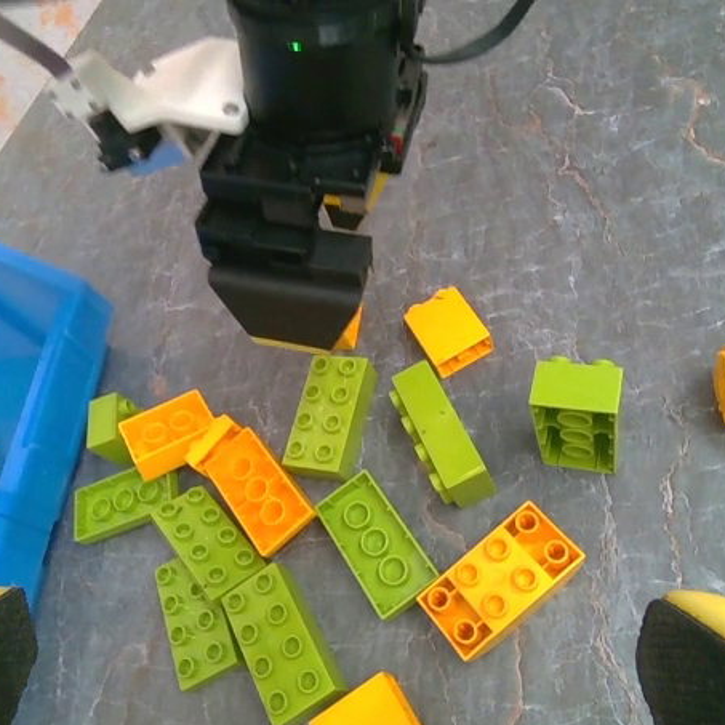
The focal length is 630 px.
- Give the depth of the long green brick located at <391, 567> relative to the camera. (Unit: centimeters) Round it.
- 29 centimeters
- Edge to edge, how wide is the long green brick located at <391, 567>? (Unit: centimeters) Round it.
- 3 centimeters
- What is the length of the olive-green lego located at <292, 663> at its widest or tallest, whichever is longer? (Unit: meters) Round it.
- 0.06 meters
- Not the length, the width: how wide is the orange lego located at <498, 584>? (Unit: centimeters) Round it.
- 3 centimeters
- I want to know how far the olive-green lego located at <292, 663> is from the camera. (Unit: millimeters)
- 271 millimeters
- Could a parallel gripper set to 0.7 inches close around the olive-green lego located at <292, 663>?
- no
